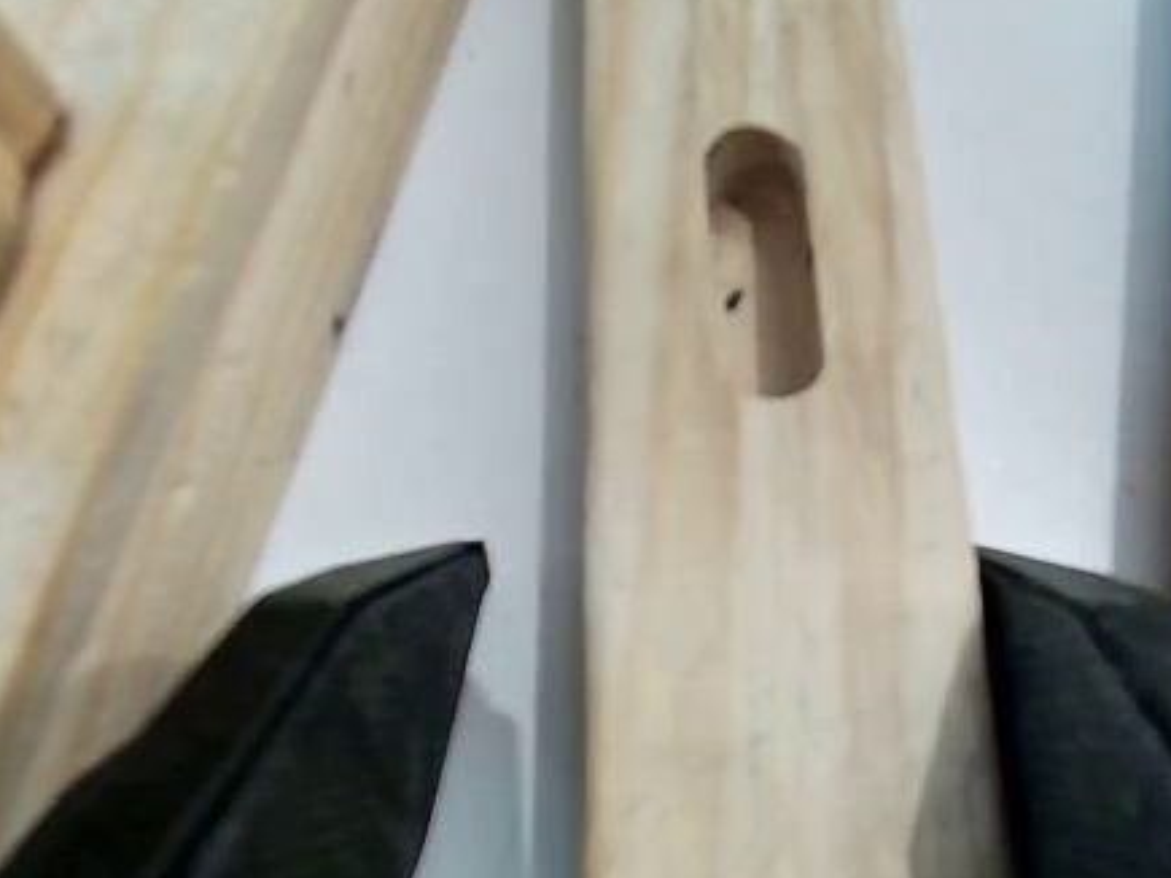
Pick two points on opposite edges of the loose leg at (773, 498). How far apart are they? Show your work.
Real span ≈ 4.1 cm
Opposite edges: (587, 502), (964, 495)
Apparent span = √((964 - 587)² + (502 - 495)²) = 377 px
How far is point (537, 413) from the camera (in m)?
0.116
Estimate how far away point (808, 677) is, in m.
0.083
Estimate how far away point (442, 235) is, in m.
0.123
